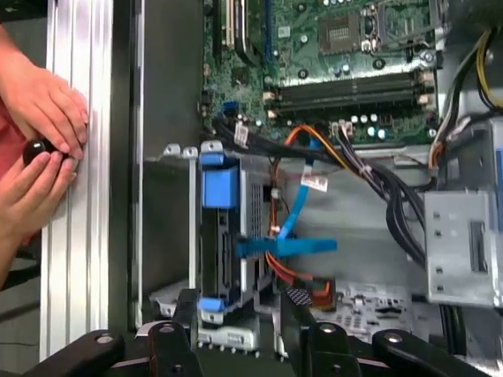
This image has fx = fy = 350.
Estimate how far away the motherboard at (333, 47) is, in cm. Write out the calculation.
Actual span: about 24.7 cm
Opposite edges: (205, 44), (435, 50)
Span in the image = sqrt((435 - 205)^2 + (50 - 44)^2) = 230 px
Depth = focal length * actual span / span in the image = 350 * 24.7 / 230 = 37.6 cm
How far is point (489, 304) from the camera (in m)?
0.185
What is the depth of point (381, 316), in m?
0.289
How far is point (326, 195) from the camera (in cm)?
38.0
